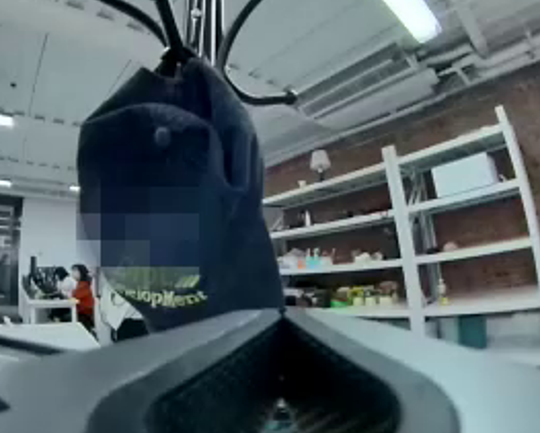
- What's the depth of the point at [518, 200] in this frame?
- About 2.2 m.
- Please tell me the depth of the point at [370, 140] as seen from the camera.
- 3.4 m.
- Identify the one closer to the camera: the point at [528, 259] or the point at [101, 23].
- The closer one is the point at [101, 23].
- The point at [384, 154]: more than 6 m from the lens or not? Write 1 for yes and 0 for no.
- 0
